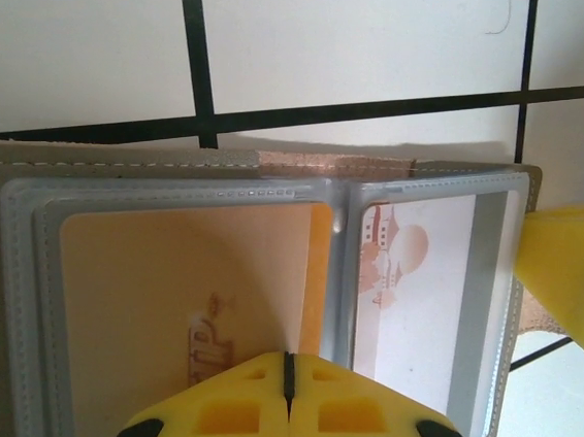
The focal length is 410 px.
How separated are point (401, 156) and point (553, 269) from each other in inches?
2.11

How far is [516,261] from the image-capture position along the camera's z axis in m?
0.126

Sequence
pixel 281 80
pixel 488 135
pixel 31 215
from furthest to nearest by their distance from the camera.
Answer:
pixel 488 135, pixel 281 80, pixel 31 215

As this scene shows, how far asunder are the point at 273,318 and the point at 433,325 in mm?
61

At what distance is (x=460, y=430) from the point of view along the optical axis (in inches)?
5.40

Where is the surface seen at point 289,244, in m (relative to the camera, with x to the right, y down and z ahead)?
(-0.001, 0.005, 0.082)

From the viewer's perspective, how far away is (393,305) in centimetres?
11.3

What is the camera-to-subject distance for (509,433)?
167 mm

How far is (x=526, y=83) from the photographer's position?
12.5cm

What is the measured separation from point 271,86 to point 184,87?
1.9 cm

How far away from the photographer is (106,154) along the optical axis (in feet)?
0.241

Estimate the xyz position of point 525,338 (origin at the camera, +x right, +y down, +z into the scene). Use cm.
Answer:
(9.0, 4.6, 15.6)

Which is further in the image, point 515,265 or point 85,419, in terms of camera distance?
point 515,265

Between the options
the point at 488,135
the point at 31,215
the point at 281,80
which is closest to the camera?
the point at 31,215

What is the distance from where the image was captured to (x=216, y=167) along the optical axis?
8.3 centimetres

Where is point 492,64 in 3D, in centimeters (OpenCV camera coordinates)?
(5.7, -4.4, 11.7)

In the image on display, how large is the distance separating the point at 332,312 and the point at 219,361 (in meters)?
0.032

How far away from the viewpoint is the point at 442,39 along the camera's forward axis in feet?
0.351

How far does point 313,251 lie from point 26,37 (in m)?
0.064

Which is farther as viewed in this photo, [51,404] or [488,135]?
[488,135]

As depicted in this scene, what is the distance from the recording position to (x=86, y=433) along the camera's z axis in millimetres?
72

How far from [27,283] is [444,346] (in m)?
0.114
